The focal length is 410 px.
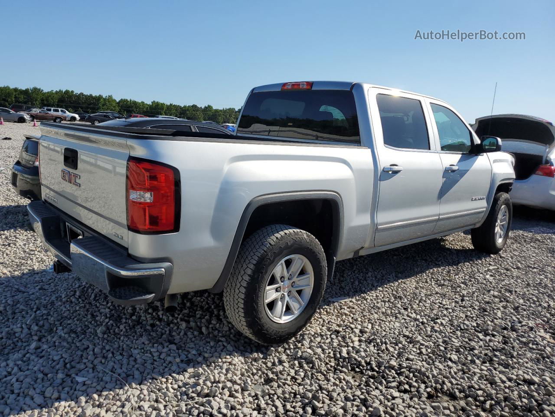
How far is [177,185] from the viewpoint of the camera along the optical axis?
2.25 meters

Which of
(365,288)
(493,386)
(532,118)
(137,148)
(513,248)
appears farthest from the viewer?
(532,118)

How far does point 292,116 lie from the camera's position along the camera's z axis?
412 cm

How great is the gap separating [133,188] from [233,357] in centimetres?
137

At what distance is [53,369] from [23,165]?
147 inches

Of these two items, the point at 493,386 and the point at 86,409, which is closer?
the point at 86,409

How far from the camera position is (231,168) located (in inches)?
97.6

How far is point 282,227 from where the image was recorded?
284 cm

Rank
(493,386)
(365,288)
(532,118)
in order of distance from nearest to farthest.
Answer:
1. (493,386)
2. (365,288)
3. (532,118)

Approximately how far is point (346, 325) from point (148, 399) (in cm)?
165

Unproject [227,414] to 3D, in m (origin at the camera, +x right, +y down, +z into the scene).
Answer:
(-0.28, 1.15, 2.27)

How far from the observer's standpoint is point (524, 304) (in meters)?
3.99

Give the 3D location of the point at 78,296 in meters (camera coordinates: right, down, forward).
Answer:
(-1.74, 0.77, 3.54)

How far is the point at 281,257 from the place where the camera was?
2.77m

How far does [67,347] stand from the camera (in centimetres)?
282

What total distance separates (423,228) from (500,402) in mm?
1901

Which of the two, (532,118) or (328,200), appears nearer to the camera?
(328,200)

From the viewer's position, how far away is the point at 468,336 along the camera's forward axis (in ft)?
10.8

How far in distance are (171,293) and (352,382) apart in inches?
51.0

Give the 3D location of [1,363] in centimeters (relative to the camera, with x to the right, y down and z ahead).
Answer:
(-178, 100, 262)

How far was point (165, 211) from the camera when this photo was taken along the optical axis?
225 centimetres

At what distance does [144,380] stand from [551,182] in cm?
776

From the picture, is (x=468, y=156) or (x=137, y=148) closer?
(x=137, y=148)
